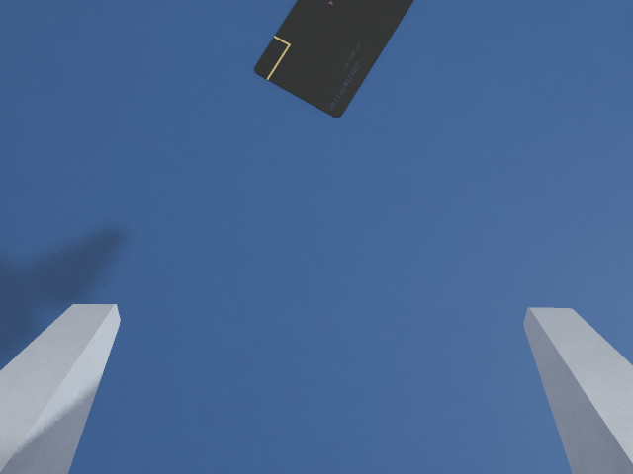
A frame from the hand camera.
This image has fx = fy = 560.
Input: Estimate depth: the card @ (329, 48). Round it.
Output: 29 centimeters
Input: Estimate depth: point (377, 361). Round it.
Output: 27 centimeters
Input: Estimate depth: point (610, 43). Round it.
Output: 28 centimeters
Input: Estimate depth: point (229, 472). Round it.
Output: 27 centimeters
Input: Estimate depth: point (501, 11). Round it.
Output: 29 centimeters
